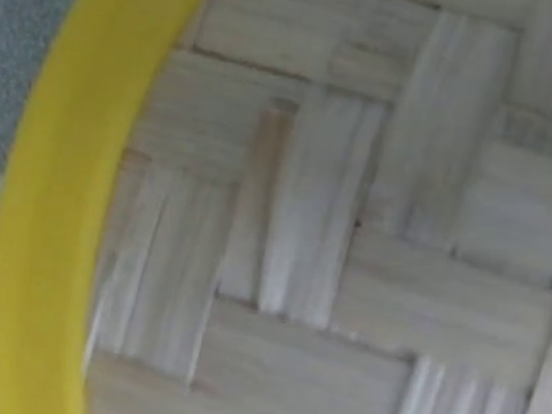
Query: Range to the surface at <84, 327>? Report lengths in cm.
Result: 17.5 cm.
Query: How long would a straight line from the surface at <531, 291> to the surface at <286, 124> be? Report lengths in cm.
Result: 4.2 cm.
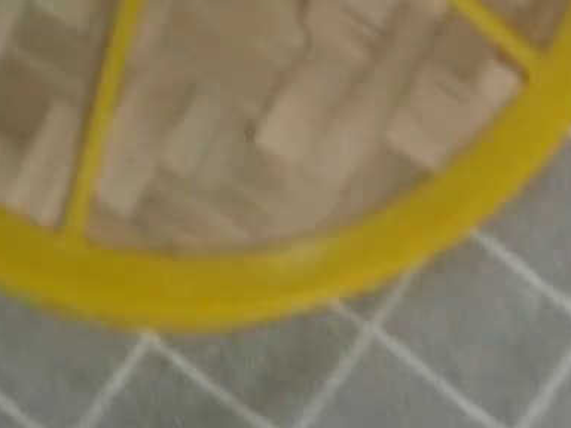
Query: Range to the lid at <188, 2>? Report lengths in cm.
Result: 32.4 cm.
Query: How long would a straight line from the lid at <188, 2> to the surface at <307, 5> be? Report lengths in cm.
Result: 2.8 cm.
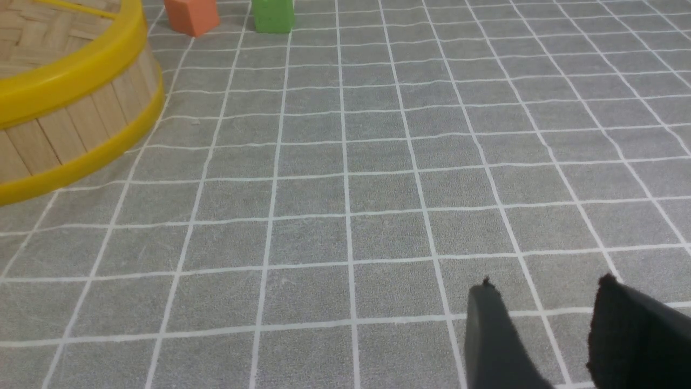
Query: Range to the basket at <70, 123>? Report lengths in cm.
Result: 31.3 cm.
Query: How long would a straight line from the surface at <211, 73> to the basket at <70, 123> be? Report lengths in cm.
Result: 15.9 cm.
